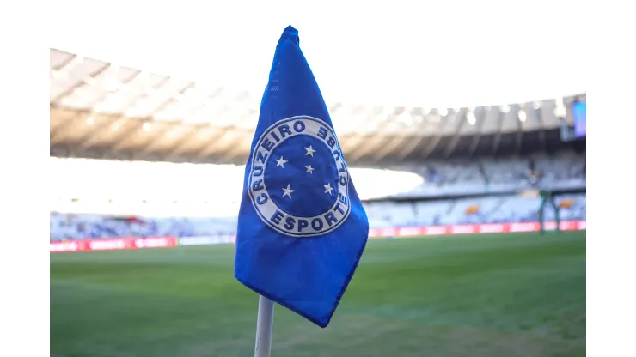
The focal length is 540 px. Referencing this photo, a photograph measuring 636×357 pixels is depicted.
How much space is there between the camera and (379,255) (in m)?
9.76

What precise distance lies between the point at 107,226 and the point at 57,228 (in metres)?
1.40

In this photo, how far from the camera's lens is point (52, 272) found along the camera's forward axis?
7.91m

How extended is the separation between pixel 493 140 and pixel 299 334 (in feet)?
53.9

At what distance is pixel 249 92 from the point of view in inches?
546

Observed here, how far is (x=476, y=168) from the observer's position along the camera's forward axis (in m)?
20.0

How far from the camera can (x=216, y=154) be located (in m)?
15.0

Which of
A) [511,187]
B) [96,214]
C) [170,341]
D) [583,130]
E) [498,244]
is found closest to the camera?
[170,341]

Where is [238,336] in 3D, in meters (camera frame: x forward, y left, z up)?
(3.40, 0.50, -1.00)

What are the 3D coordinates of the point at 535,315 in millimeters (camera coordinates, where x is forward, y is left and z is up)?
(3672, -1484, -937)

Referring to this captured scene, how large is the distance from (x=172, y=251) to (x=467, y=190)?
1165 cm

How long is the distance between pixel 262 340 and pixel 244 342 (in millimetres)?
2090

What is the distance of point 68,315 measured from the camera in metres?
4.29

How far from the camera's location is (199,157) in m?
15.8

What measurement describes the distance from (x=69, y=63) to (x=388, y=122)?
10.9 metres

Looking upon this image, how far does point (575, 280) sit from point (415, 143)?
12.9m

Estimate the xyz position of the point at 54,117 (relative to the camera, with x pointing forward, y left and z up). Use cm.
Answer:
(1076, 528, 123)

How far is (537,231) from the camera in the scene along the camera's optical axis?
15461 millimetres

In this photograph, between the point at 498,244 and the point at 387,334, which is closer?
the point at 387,334

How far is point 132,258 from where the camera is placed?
10523 mm

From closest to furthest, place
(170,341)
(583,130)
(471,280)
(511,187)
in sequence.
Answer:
(170,341) → (471,280) → (583,130) → (511,187)

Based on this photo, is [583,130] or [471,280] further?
[583,130]

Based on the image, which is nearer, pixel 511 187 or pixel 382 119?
pixel 382 119
